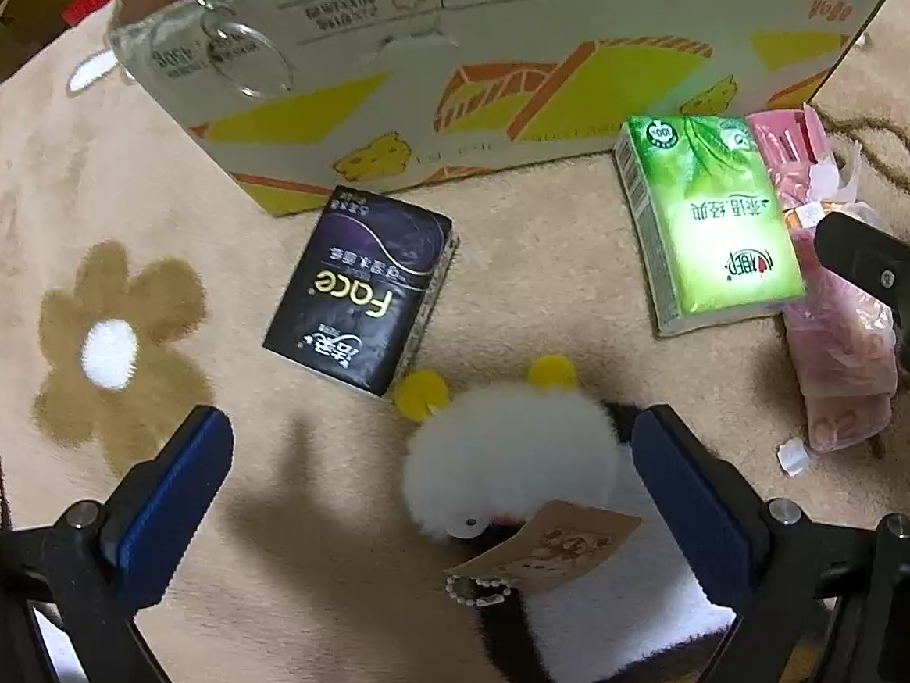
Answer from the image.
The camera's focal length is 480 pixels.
Would it be wrong to deny that the white fluffy plush is to the right of the green tissue pack @ (710,216), from the camera's perspective?
no
For someone standing opposite the camera and facing it, is the pink bagged pack @ (839,356) to their left or right of the white fluffy plush?
left
Suppose the image is cut down the middle and the two halves trade places. Would the pink bagged pack @ (839,356) then sit in the right-hand half?
no
Two claims: the black tissue pack @ (362,290) is to the left of the green tissue pack @ (710,216), or the black tissue pack @ (362,290) is to the right of the green tissue pack @ (710,216), from the camera's view. Which direction appears in the false claim: left or right?
right
